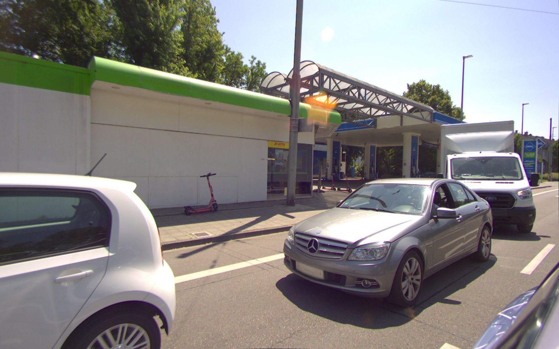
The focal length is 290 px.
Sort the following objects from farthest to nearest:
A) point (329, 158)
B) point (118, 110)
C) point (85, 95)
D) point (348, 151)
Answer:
1. point (348, 151)
2. point (329, 158)
3. point (118, 110)
4. point (85, 95)

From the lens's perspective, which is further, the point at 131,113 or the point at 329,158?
the point at 329,158

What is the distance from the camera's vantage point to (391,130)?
993 inches

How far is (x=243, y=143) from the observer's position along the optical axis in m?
11.0

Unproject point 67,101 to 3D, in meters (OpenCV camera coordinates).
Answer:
(-5.28, -1.69, 7.31)

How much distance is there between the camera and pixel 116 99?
26.9 ft

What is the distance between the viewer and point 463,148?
9.72m

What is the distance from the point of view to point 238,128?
425 inches

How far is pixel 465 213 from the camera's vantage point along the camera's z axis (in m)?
4.47

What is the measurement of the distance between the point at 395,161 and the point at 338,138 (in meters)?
19.3

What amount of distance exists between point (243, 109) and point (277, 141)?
2305 mm

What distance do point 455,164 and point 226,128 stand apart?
7591 mm

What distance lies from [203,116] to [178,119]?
919mm

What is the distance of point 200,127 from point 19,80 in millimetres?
4649

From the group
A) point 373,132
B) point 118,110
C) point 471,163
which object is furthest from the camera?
point 373,132

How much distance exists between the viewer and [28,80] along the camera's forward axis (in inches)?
269

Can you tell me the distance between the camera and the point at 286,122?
12.3 m

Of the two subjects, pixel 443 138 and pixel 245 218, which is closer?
pixel 245 218

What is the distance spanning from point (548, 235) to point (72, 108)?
12.2m

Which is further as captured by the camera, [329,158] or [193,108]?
[329,158]

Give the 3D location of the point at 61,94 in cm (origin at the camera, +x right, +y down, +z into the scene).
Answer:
(-537, -185, 724)

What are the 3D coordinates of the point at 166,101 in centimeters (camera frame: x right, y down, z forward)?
(-344, -212, 912)

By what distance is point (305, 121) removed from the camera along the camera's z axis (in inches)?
435
